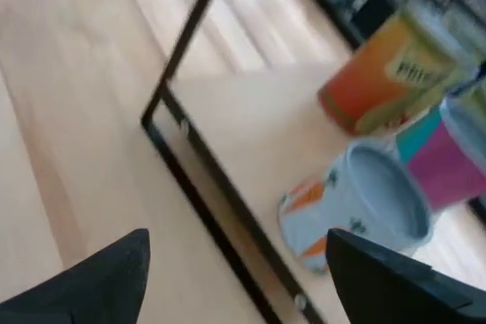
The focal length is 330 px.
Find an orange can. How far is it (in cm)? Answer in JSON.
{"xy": [411, 55], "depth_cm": 24.7}
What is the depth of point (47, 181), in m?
0.19
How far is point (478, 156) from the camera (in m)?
0.20
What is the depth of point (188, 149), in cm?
26.3
